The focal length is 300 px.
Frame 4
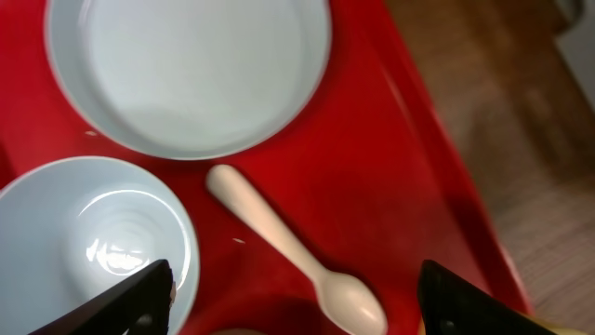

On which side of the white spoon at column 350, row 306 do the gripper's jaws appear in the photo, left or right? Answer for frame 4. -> left
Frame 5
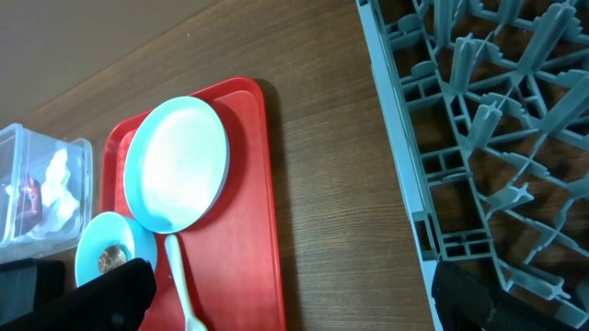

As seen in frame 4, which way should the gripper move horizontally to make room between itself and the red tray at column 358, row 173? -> left
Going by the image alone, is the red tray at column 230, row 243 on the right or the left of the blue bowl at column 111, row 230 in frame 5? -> right
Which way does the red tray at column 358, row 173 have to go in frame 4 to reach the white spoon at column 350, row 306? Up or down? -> down
